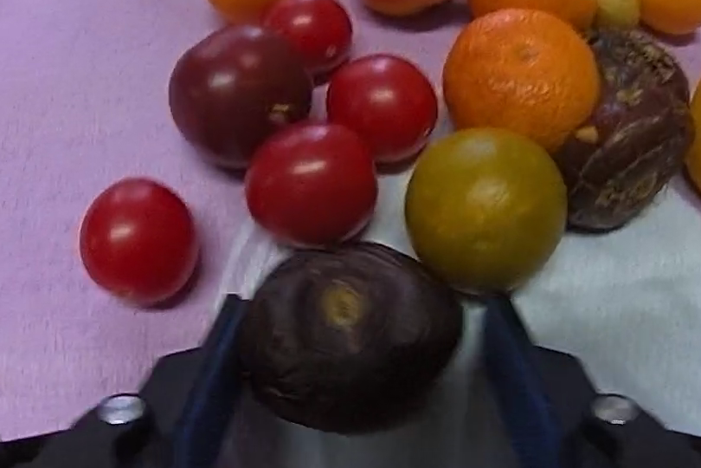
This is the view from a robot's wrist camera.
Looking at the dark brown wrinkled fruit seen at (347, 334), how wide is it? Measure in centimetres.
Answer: 4.1 centimetres.
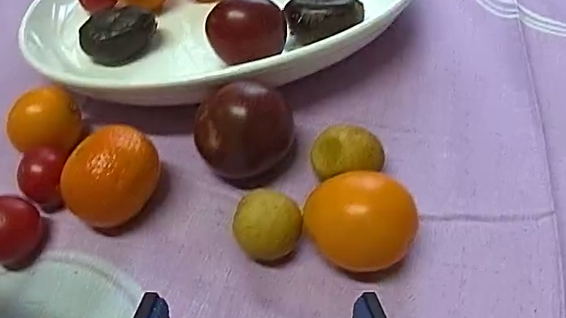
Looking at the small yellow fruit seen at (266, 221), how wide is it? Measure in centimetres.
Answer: 2.4 centimetres.
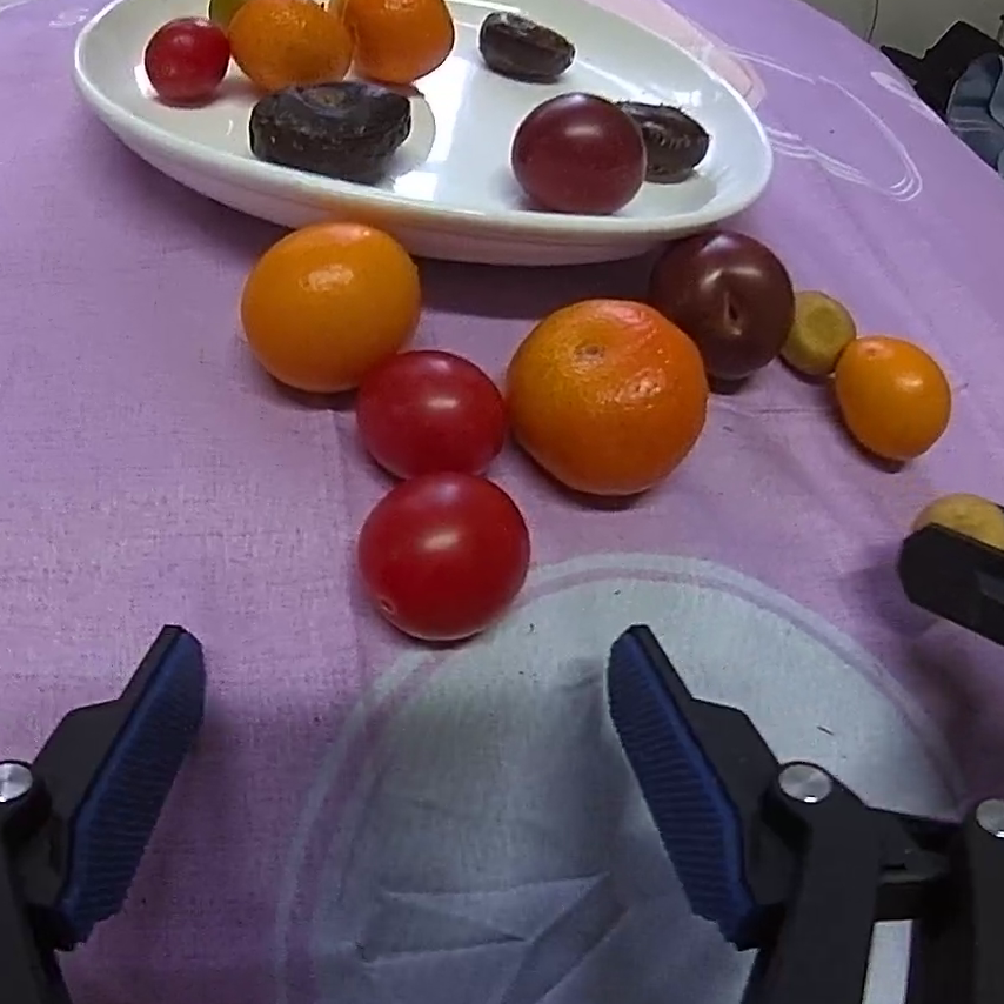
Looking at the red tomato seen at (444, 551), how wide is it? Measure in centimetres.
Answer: 3.0 centimetres.
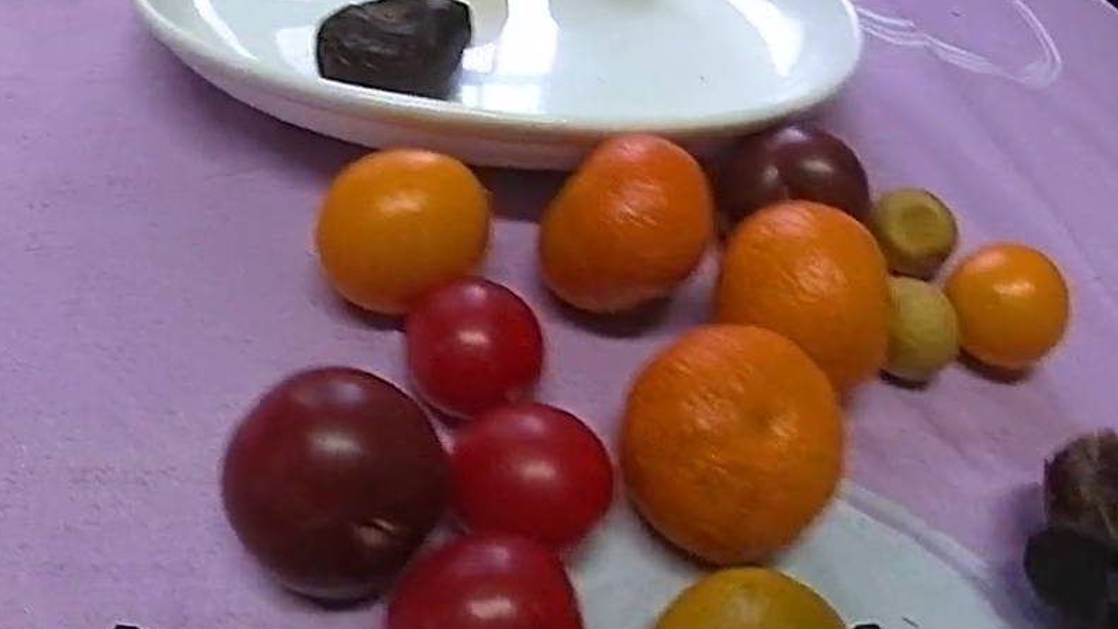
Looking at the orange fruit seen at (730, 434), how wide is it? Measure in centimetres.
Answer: 4.4 centimetres.
